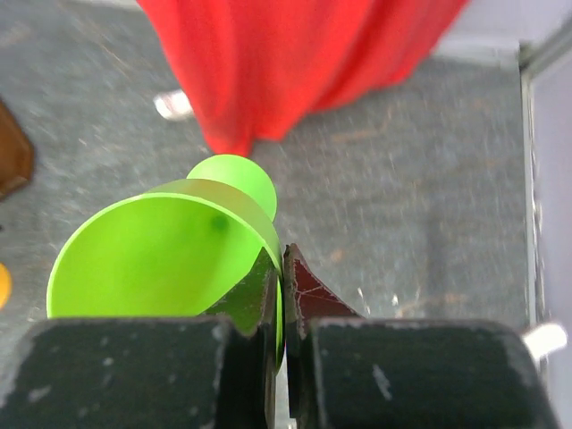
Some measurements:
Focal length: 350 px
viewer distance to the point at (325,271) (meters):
0.46
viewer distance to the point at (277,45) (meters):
0.32
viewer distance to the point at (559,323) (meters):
0.45
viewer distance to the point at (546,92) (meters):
0.54
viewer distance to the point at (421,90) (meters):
0.53
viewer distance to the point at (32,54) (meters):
0.50
